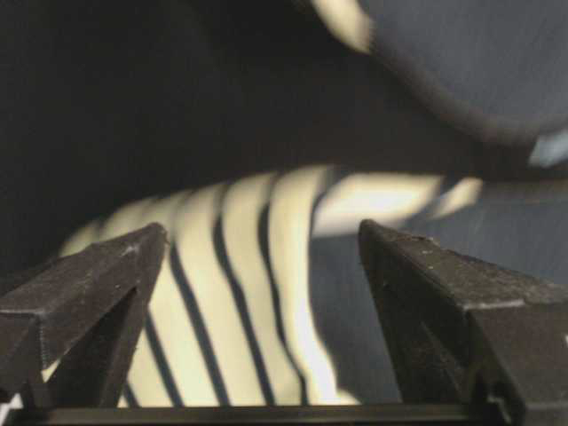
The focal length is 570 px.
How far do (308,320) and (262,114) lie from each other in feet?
0.28

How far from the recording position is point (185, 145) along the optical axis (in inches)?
9.03

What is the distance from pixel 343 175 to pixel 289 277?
4.7 centimetres

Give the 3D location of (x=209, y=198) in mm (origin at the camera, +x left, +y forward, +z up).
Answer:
(26, 233, 5)

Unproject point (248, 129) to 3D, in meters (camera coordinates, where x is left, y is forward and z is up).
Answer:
(0.010, 0.225, 0.032)

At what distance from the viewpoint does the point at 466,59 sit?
204 millimetres

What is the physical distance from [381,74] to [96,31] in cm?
11.7

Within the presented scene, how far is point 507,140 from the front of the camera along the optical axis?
21.2 cm

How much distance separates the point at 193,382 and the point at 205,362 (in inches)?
0.41

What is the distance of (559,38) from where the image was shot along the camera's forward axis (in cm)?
19.0

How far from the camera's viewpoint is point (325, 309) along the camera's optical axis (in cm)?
23.3

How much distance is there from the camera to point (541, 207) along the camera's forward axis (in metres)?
0.21

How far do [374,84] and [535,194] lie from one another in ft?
0.24

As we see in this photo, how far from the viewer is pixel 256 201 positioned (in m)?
0.23

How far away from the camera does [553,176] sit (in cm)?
21.1

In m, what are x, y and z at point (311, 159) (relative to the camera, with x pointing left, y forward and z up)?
(-0.015, 0.225, 0.020)

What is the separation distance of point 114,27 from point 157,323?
0.13 meters

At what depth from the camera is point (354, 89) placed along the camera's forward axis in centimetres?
21.8
